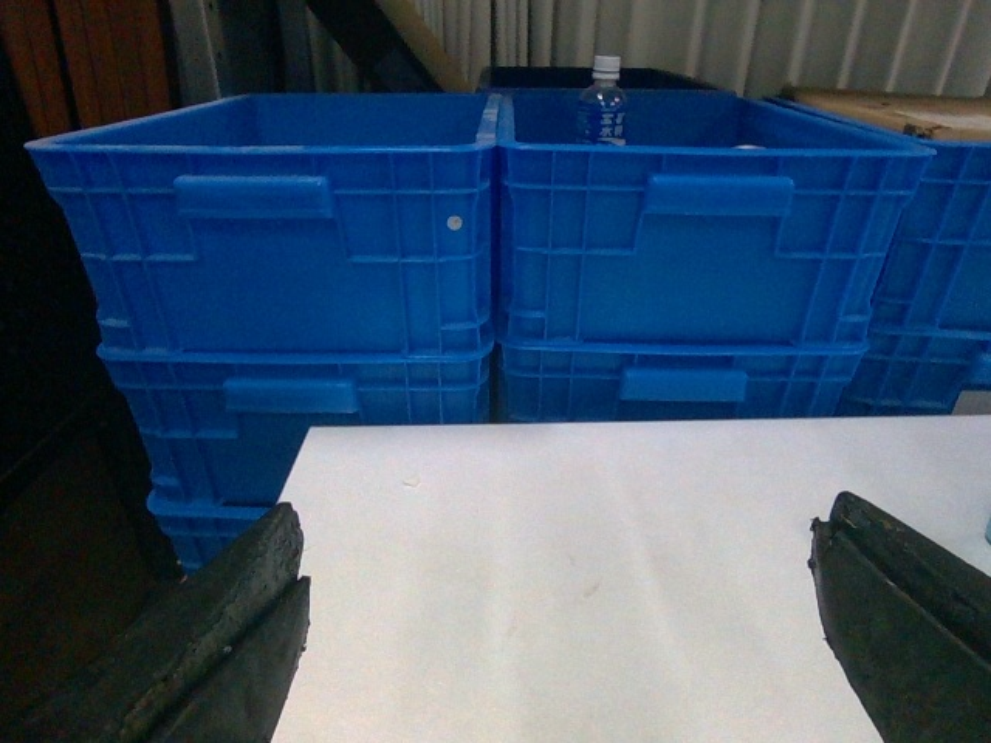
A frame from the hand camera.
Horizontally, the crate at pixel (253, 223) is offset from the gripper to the left.
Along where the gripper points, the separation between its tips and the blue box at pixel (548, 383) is 39 cm.
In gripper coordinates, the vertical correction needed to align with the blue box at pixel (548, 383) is 20 cm down.
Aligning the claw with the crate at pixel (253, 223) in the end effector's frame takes 18 cm left and 5 cm down.
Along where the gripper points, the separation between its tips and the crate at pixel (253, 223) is 36 cm.
